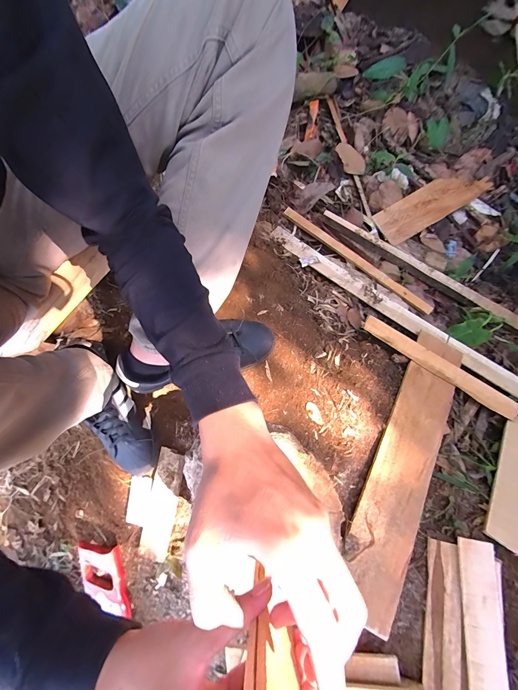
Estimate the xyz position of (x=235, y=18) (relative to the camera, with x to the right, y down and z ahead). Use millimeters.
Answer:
(-21, -290, 257)

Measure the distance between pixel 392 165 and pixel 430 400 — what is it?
25.15 inches

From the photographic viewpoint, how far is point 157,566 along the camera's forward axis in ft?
1.641

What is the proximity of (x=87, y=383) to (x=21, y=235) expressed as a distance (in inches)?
7.94

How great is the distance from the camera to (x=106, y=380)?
0.469 metres

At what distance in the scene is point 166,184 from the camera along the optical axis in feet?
1.125

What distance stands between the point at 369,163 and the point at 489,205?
35.0 cm

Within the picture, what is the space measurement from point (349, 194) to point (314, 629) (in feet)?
2.906

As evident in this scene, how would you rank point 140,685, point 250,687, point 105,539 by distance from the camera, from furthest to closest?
point 105,539, point 140,685, point 250,687

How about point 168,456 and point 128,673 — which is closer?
point 128,673

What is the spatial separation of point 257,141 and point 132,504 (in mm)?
599

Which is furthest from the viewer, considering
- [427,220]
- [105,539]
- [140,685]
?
[427,220]

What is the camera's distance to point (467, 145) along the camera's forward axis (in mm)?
783

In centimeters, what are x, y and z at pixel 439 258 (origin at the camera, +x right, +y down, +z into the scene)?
(46.9, -22.4, 75.3)

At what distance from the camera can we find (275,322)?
597mm

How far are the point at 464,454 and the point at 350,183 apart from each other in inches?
28.07

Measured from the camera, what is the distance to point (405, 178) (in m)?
0.785

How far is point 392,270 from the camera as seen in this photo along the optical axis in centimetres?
75.8

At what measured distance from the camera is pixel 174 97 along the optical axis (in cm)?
29.6

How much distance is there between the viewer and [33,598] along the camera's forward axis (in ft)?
0.760

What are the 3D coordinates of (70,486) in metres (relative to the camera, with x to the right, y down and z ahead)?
(-0.393, 0.295, 0.602)

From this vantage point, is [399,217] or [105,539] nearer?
[105,539]
